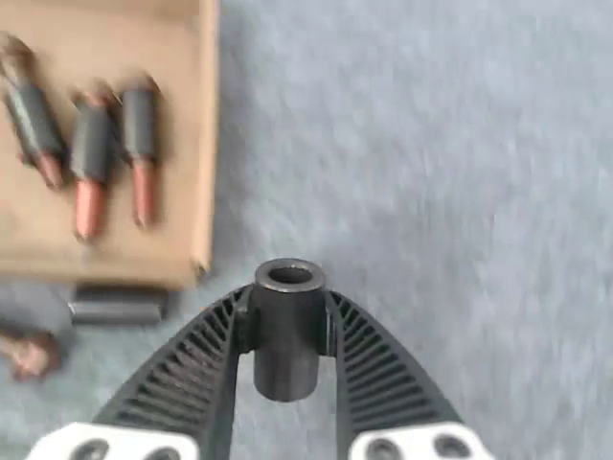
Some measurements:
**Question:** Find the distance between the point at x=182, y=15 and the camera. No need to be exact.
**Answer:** 24 centimeters

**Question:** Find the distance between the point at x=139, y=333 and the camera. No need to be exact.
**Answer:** 19 centimeters

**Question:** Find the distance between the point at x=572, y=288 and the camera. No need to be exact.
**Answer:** 25 centimeters

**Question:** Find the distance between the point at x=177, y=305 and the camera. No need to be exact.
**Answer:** 20 centimeters

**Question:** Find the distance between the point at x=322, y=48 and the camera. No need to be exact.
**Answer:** 27 centimeters

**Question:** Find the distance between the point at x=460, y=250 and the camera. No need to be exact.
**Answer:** 24 centimeters

